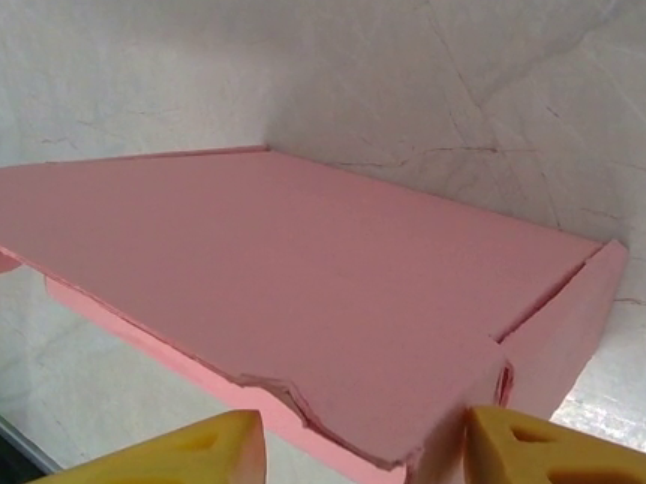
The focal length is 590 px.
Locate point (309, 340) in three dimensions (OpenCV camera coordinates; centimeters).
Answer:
(-0.2, 1.7, 10.1)

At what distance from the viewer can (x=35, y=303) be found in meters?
0.41

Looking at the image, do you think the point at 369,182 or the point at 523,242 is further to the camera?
the point at 369,182

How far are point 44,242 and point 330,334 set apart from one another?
0.227ft

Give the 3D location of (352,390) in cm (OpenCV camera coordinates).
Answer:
(0.5, 2.2, 8.8)

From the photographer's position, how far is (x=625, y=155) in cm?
17.6

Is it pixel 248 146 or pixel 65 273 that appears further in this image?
pixel 248 146

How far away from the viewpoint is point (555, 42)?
181mm

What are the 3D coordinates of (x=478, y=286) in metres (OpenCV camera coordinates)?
(0.035, 0.010, 0.132)

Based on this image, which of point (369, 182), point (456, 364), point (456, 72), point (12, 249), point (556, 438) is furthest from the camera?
point (369, 182)

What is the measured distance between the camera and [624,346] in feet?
0.61

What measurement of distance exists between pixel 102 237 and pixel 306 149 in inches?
4.99

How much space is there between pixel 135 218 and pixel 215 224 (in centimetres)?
2.0

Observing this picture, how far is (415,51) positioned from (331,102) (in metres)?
0.04

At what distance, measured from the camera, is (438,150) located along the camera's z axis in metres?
0.21

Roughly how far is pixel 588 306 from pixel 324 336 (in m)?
0.08

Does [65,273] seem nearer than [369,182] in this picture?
Yes

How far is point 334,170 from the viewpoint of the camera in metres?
0.24

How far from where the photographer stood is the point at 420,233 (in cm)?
16.8

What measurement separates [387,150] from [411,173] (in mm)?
13

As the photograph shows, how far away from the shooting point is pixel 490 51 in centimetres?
19.5

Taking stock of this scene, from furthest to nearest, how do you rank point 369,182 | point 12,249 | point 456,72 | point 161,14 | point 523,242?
1. point 161,14
2. point 369,182
3. point 456,72
4. point 523,242
5. point 12,249

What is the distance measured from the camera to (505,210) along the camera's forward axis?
0.662 ft
